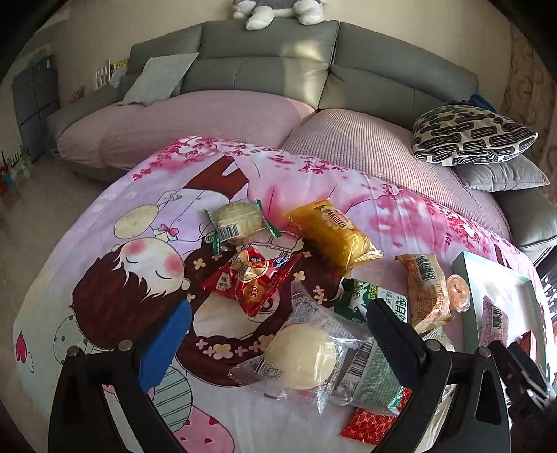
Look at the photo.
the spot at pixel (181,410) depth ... 0.122 meters
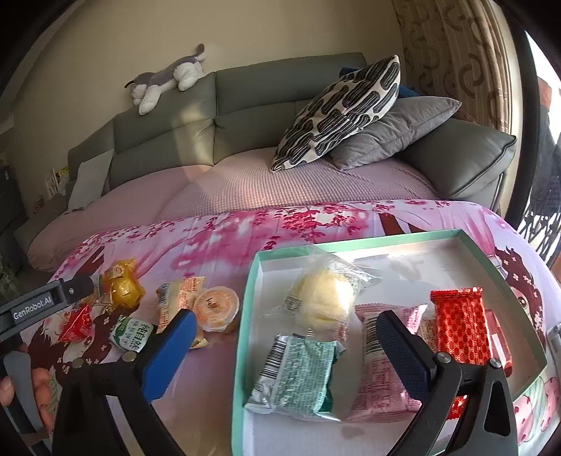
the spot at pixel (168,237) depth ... 0.363 meters
